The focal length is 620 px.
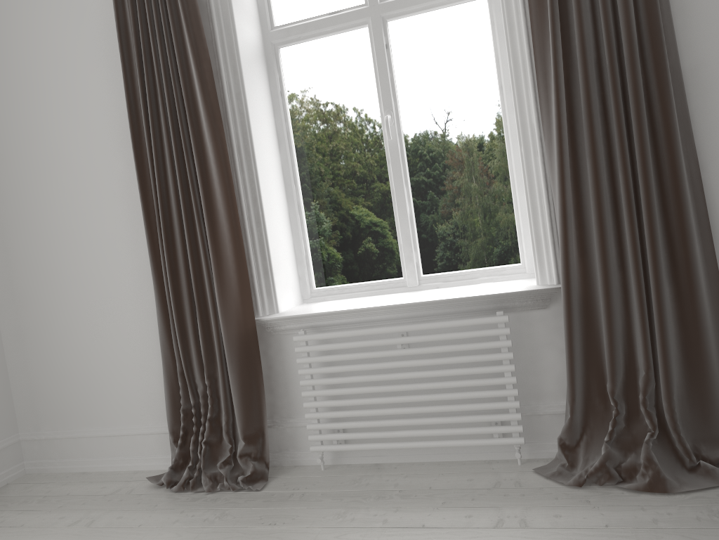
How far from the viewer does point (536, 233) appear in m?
2.42

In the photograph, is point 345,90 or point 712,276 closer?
point 712,276

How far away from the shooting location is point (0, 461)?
10.1ft

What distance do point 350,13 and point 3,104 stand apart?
1.75 m

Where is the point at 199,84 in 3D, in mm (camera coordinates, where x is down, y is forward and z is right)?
(-771, 2595, -669)

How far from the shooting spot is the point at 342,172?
2961 mm

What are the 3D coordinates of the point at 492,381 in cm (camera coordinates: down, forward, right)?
(43, 239, 51)

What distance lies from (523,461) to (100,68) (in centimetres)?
253

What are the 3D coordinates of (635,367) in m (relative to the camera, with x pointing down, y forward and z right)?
(0.35, 2.23, 0.99)

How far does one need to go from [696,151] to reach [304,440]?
193 cm

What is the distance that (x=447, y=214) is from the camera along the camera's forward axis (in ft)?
9.33

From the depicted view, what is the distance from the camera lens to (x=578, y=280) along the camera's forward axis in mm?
2284

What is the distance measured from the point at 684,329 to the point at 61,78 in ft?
9.42

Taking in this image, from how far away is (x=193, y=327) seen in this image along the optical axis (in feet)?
8.90

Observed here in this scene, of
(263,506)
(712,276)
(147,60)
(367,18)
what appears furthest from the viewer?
(367,18)

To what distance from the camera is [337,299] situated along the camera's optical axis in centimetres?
300

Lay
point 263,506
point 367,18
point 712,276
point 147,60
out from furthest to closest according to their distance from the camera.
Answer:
point 367,18 → point 147,60 → point 263,506 → point 712,276

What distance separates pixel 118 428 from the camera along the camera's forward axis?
3.04 m

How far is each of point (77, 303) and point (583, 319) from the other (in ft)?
7.61

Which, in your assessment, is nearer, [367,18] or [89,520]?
[89,520]

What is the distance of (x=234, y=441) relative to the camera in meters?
2.72

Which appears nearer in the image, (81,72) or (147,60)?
(147,60)

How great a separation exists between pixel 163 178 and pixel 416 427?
1513 millimetres
